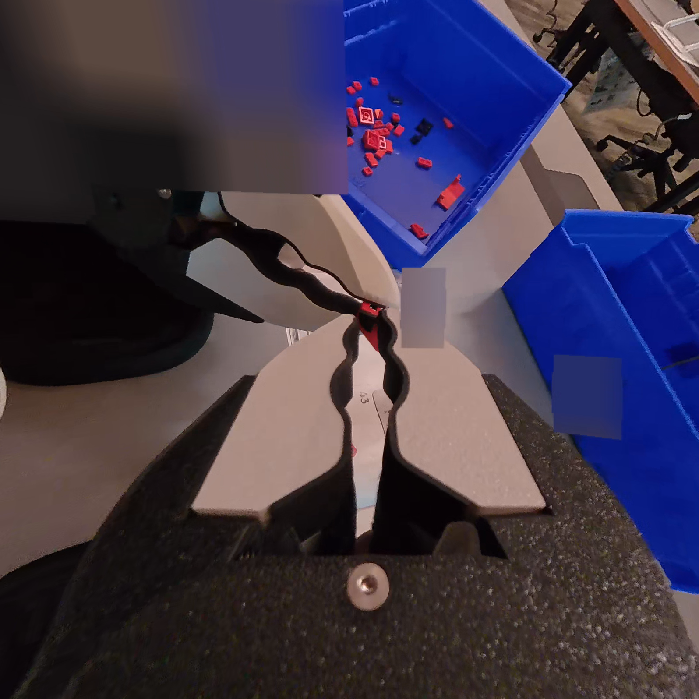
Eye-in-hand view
Question: Which is at less depth: the point at column 373, row 58 or the point at column 477, row 312?
Answer: The point at column 477, row 312.

Question: distance from camera to the point at column 460, row 320? Roughly is fine.
Answer: 0.33 m.

Question: Can you tell me which is farther away, the point at column 537, row 472 or the point at column 471, row 374?
Answer: The point at column 471, row 374.

Question: How far apart are the point at column 373, row 58 and the point at column 315, row 492 in real space, point to point? Roughly is fine.
Answer: 0.50 m.

Question: How far back from the lens is the point at column 315, row 492? Roughly is fine.
Answer: 0.07 m.

Question: the camera and the point at column 551, row 518 less than 0.092 m apart?
Answer: Yes.

